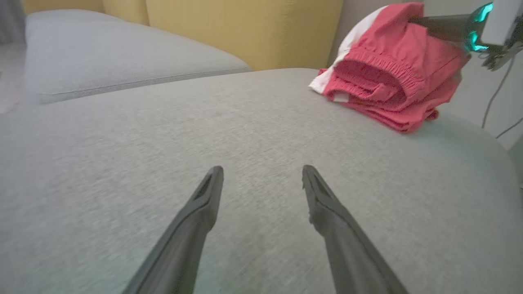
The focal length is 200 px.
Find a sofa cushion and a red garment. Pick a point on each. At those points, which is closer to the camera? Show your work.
Sofa cushion: pixel (245, 122), depth ≈ 20.3 cm
Red garment: pixel (392, 61), depth ≈ 24.1 cm
Comparison: 20.3 < 24.1
Answer: sofa cushion
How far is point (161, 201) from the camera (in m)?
0.117
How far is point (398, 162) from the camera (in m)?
0.193
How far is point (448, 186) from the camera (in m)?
0.181
